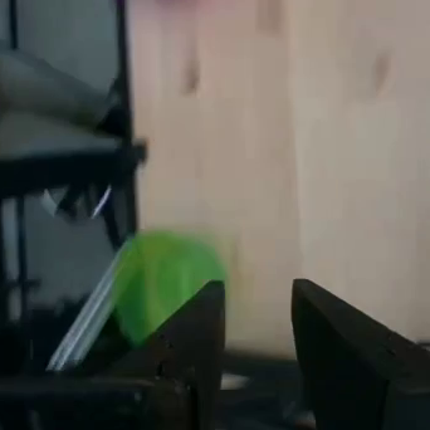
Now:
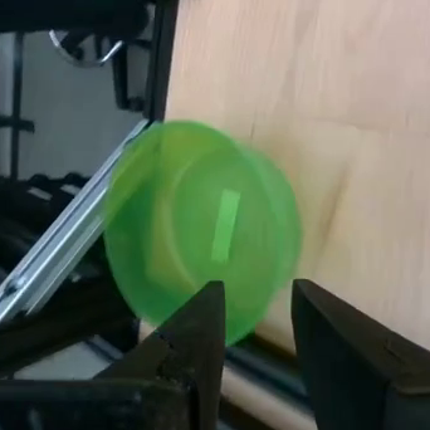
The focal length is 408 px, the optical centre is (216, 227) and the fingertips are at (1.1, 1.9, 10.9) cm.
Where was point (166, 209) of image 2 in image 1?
[152, 292]
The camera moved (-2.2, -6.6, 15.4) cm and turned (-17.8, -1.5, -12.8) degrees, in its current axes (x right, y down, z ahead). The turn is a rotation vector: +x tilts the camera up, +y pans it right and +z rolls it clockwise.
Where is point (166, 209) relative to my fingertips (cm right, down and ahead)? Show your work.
Match in image 1: (152, 292)
Lens distortion: small
Without the rotation = (152, 292) rotated by (17.8, 1.5, 12.8) degrees = (164, 151)
Parallax in y = 151 − 209 = -58 px
Pixels from centre = 151 − 227 = -76 px
Depth = (focal length × move down − pixels from centre × move ahead) / parallax = (408 × (-6.6) − (-76) × 15.4) / (-58) = (-2692.8 − (-1170.4)) / (-58) = -1522.4 / (-58) = 26.2 cm
Right of the camera = (x − centre x) × depth / focal length = (166 − 216) × 26.2 / 408 = -3.2 cm
Down from the camera = (y − centre y) × depth / focal length = (209 − 227) × 26.2 / 408 = -1.2 cm
Offset = (right, down, depth) − fingertips = (-3.2, -1.2, 26.2) − (1.1, 1.9, 10.9) = (-4.3, -3.1, 15.3) cm
Would closing now pinch that exact spot? no
